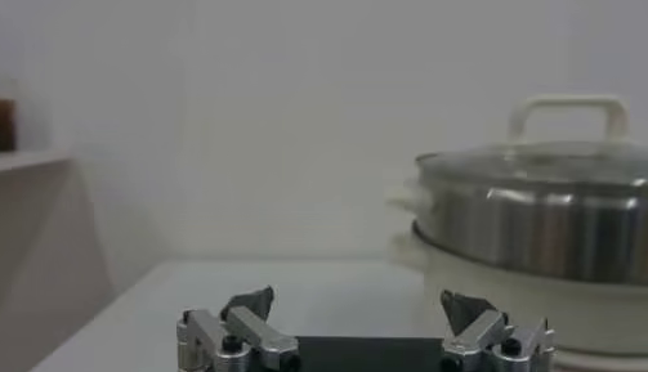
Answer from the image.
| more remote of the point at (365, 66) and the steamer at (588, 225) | The point at (365, 66) |
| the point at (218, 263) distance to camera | 786mm |
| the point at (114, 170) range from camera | 785mm |
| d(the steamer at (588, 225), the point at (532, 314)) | 81mm |
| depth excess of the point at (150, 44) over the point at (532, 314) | 411mm |
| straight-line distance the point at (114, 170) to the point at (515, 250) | 709mm |
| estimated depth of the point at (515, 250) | 319mm |
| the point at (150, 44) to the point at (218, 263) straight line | 398mm |
